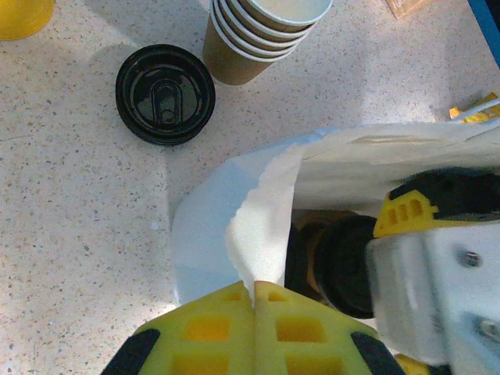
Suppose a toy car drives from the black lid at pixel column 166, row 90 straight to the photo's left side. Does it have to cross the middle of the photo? no
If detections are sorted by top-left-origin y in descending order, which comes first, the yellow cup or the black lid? the black lid
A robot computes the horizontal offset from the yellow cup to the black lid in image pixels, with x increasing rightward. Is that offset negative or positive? positive
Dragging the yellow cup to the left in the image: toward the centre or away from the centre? away from the centre
